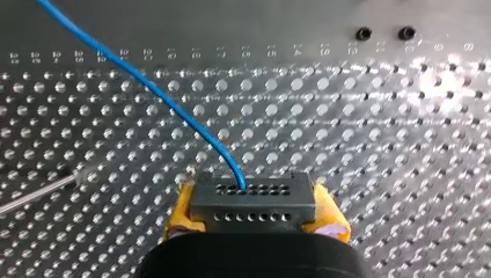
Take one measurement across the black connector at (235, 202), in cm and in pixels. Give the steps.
Actual span ≈ 4.3 cm
Opposite edges: (190, 202), (314, 202)
Span in pixels = 314 - 190 = 124 px
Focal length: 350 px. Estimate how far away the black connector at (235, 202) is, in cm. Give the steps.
Depth = focal length · actual span / span in pixels = 350 · 4.3 / 124 = 12.1 cm
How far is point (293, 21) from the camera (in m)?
0.26
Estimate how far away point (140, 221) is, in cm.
31.8
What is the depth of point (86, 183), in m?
0.32
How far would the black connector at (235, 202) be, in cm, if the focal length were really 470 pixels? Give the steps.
Depth = focal length · actual span / span in pixels = 470 · 4.3 / 124 = 16.3 cm
